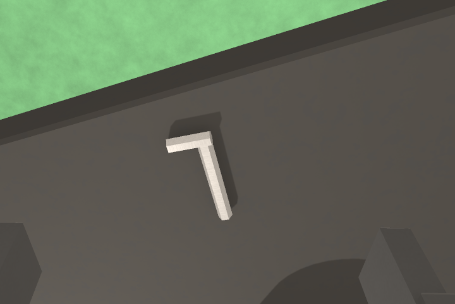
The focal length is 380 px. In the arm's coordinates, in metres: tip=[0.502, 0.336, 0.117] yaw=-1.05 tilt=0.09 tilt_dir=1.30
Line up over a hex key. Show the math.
Hex key: pixel (208, 166)
Going straight down, the gripper lands at: (206, 155)
Error right in the image: about 0.001 m
Error up in the image: about -0.006 m
Image right, in the arm's axes = (cos(yaw), sin(yaw)) = (cos(-1.05), sin(-1.05)) = (0.498, -0.867)
Image up, in the arm's axes = (-sin(yaw), cos(yaw)) = (0.867, 0.498)
Move = error right * image right + error up * image up = 0.001 * (0.498, -0.867) + (-0.006) * (0.867, 0.498) = (-0.005, -0.004) m
New position = tip + move = (0.502, 0.336) + (-0.005, -0.004) = (0.497, 0.332) m
Length of the move = sqrt((-0.005)^2 + (-0.004)^2) = 0.006 m
Lined up to begin with (within 0.02 m)? 0.006 < 0.02, so yes
